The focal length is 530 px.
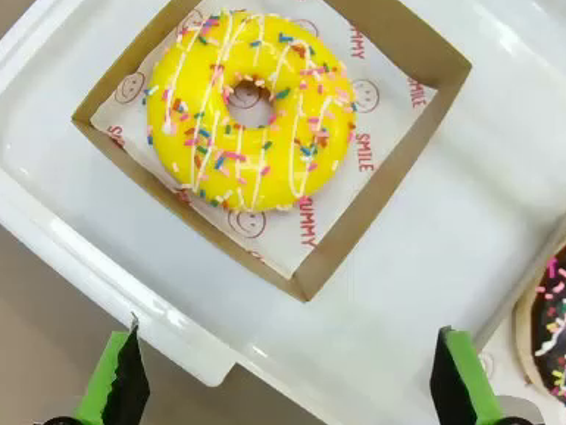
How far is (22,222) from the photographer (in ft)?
0.701

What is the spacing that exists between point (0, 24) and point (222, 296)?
0.188 meters

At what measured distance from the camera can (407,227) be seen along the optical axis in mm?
259

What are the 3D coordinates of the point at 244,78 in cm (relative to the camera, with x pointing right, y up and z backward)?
(-1.7, 5.9, -22.9)

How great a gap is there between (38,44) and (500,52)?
0.248m

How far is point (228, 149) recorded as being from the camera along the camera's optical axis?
21.5cm

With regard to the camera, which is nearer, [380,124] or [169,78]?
[169,78]

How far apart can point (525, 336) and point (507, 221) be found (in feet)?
0.208

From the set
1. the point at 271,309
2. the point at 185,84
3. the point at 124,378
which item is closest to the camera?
the point at 124,378

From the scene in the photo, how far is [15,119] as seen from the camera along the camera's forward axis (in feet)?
0.746

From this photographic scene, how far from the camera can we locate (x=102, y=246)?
0.760 feet

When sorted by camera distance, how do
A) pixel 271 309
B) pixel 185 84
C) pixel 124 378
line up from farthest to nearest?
pixel 271 309 > pixel 185 84 > pixel 124 378

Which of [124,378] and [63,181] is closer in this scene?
[124,378]

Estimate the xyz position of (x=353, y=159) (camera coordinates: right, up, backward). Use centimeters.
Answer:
(3.4, 2.5, -25.3)

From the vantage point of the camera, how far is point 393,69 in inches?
10.40

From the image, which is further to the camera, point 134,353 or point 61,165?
point 61,165

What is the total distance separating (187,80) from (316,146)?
6.2 centimetres

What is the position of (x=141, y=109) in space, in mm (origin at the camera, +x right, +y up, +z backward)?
(-63, 46, -229)

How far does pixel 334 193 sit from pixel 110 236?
0.105 m

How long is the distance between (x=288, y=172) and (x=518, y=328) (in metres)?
0.140

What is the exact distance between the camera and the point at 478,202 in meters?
0.267

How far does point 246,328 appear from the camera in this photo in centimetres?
23.8

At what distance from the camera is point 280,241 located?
243 mm
